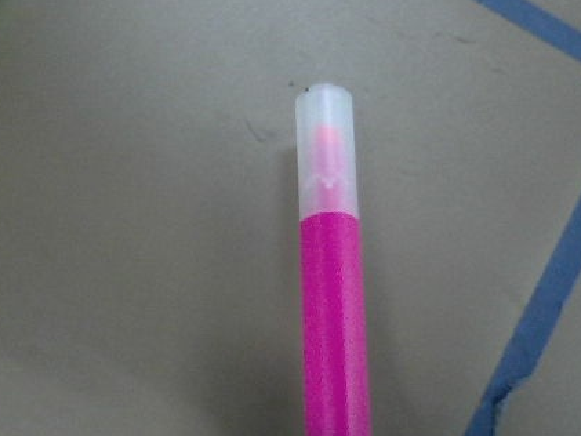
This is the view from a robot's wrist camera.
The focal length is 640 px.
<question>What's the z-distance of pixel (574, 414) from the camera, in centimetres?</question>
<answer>17.6</answer>
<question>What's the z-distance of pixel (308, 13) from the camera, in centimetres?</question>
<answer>20.4</answer>
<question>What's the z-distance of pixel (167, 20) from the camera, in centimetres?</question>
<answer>19.8</answer>
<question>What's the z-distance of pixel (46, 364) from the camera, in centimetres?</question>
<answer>16.5</answer>
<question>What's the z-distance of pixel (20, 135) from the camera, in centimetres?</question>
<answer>18.3</answer>
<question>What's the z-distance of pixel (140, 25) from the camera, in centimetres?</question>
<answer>19.7</answer>
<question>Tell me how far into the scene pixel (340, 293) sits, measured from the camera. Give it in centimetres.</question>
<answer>15.9</answer>
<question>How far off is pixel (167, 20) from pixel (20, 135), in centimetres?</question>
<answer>5.6</answer>
